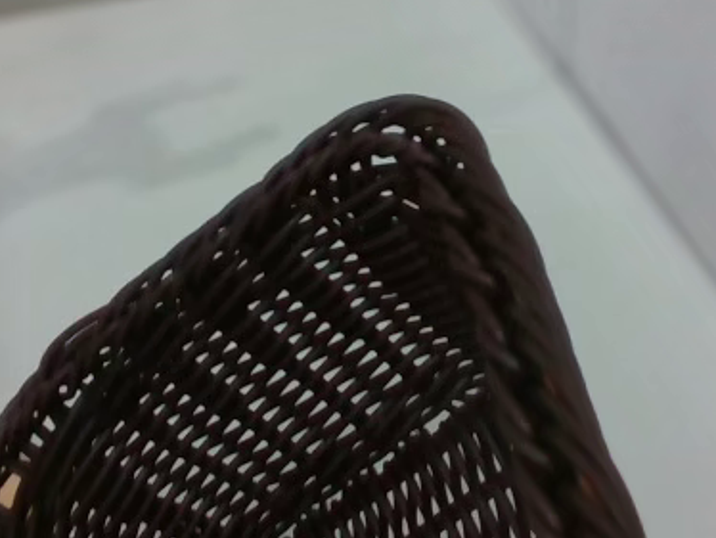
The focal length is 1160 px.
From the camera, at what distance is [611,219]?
24.96 inches

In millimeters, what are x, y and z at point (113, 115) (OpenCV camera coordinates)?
(-151, -95, 726)

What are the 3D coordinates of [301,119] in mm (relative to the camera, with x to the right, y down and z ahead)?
(-34, -91, 712)

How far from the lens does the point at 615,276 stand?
1.972 feet

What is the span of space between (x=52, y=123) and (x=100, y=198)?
87mm

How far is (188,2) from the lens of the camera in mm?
826

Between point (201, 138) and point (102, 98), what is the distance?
3.27 inches

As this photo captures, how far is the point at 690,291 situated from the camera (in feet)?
1.940

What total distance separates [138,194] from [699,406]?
0.330m

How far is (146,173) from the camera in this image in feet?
2.230

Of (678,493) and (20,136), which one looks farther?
(20,136)

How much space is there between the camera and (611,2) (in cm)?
64.3

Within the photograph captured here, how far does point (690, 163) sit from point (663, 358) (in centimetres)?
10.7

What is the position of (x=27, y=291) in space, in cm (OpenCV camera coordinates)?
(-17.3, 1.2, 61.2)

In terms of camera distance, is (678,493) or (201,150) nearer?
(678,493)

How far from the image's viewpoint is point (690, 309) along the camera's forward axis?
0.583 meters

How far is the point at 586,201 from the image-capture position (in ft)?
2.113

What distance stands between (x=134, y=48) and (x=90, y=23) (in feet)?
0.165

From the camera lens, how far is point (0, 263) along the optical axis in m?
0.630

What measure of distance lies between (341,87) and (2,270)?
0.791 feet
